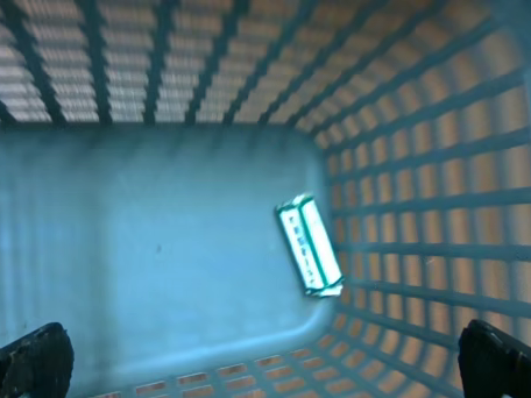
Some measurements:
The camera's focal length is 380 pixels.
1. Would the basket at (118,123) have to move rightward in the picture to reach its centre?
(A) yes (B) no
A
2. With the camera held level facing south, which way from centre lies the basket at (118,123), west or east?
(A) west (B) east
B
